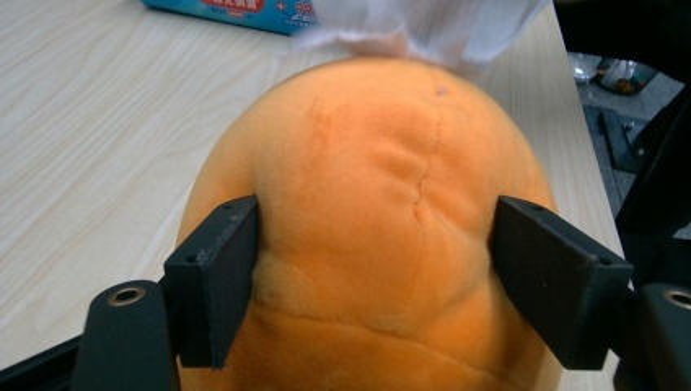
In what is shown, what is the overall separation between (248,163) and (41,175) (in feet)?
0.557

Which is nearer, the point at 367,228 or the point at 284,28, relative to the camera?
the point at 367,228

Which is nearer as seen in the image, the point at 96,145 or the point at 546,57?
the point at 96,145

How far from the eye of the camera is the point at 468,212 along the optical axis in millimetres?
91

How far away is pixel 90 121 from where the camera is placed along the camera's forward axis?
22.0cm

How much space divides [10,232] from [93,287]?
0.190 feet

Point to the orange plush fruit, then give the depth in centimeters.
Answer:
(383, 202), 8.6 centimeters

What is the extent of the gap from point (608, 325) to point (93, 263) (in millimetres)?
192

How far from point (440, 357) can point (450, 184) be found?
41mm

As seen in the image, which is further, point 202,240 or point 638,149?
point 638,149

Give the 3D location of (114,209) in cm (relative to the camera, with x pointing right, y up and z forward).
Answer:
(-11.8, -0.7, 18.0)

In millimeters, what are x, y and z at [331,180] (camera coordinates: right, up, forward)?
(-3, 4, 87)

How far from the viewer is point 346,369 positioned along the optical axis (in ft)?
0.260

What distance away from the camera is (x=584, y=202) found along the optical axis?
19.8cm

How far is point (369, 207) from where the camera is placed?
8.5 cm

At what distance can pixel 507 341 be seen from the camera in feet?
0.275

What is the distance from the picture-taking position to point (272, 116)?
97 mm

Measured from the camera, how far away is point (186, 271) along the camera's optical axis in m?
0.062
